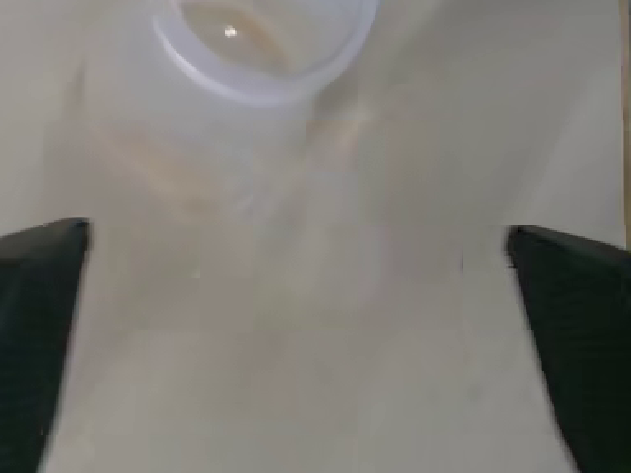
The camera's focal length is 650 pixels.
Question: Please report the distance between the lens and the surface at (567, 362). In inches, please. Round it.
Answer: 4 inches

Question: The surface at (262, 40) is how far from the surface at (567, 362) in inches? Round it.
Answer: 8 inches

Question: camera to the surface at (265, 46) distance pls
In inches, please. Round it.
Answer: 10 inches

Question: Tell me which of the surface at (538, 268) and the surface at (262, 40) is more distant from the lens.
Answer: the surface at (262, 40)

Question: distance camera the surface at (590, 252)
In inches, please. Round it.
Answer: 3 inches

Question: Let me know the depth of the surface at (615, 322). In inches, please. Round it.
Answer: 3 inches

